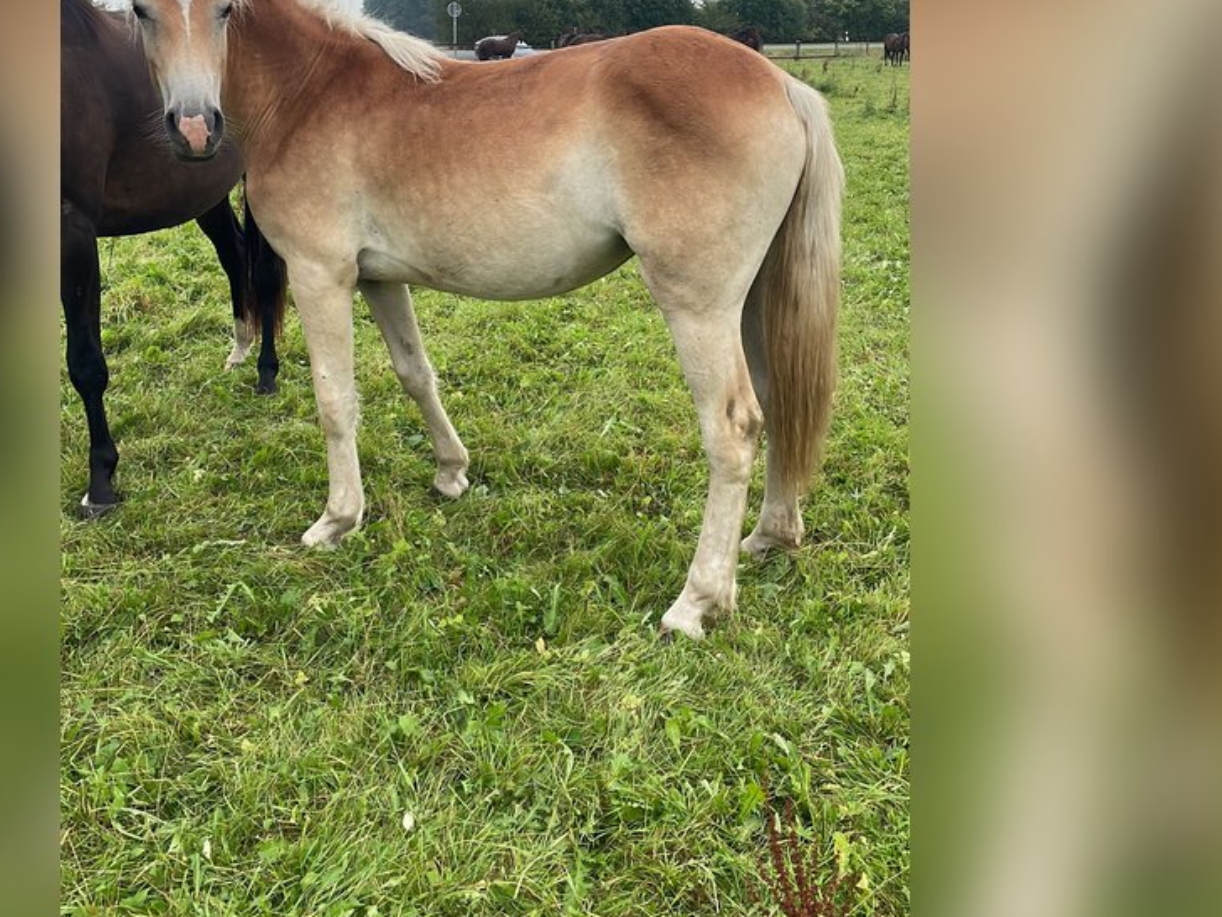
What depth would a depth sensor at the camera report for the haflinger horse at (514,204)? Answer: 11 ft
